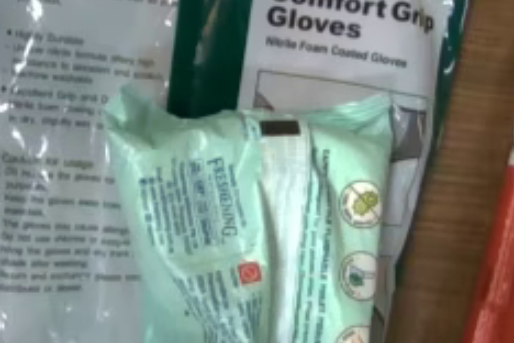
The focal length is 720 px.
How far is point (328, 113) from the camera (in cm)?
19.9
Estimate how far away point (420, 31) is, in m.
0.20
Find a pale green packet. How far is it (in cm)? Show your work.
Location: (253, 183)
Edges: (146, 321), (370, 321)
Size in the image = 370 - 146 = 224 px
True size ~ 6.0 cm
Depth = focal length * true size / size in the image = 720 * 6.0 / 224 = 19.3 cm
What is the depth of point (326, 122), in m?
0.19
